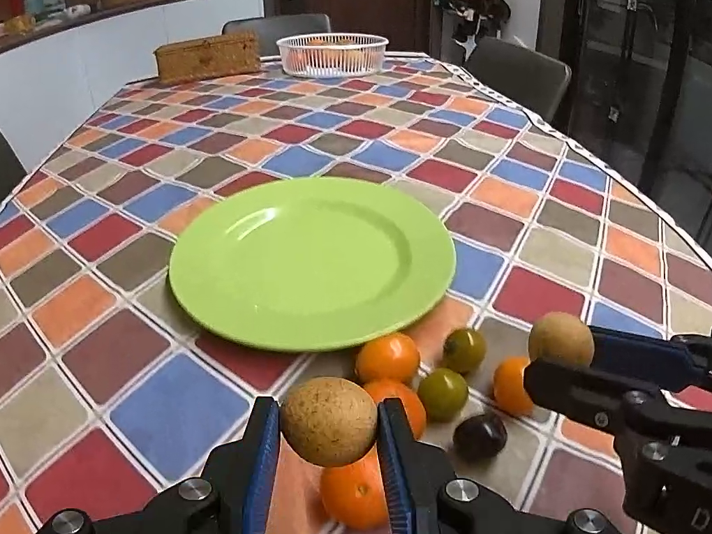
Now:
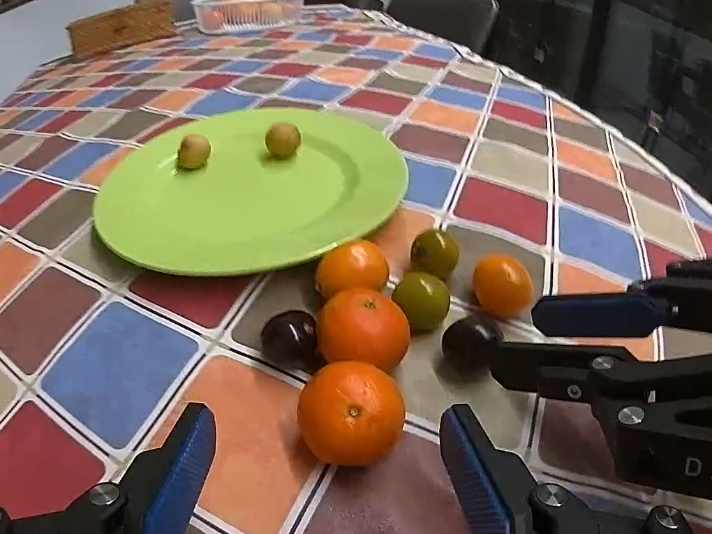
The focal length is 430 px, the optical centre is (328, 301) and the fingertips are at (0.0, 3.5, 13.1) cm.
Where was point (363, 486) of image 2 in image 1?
out of view
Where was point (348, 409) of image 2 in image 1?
[357, 486]
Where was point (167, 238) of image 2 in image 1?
[232, 301]
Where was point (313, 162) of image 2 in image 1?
[371, 239]
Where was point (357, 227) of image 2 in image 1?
[401, 315]
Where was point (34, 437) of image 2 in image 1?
[99, 460]
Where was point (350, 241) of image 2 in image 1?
[391, 332]
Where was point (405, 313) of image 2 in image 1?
[424, 404]
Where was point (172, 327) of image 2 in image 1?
[229, 385]
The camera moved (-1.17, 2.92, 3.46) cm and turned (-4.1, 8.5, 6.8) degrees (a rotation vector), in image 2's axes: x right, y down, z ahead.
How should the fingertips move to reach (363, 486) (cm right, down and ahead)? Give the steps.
In image 1: out of view, so can't triangulate
Depth by eye ≈ 15.7 cm
Right of the camera ≈ 1.4 cm
Down from the camera ≈ 7.2 cm
Offset = (right, down, depth) − fingertips = (1.4, 7.2, 15.7) − (0.0, 3.5, 13.1) = (1.4, 3.7, 2.6) cm
Between the fingers? no
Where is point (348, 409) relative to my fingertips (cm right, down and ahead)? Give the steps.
In image 1: (357, 486)
Lens distortion: too large to triangulate
Depth by eye ≈ 14.4 cm
Right of the camera = (x − centre x) × depth / focal length = (348 − 328) × 14.4 / 430 = 0.7 cm
Down from the camera = (y − centre y) × depth / focal length = (409 − 301) × 14.4 / 430 = 3.6 cm
Offset = (right, down, depth) − fingertips = (0.7, 3.6, 14.4) − (0.0, 3.5, 13.1) = (0.7, 0.1, 1.3) cm
Between the fingers? maybe
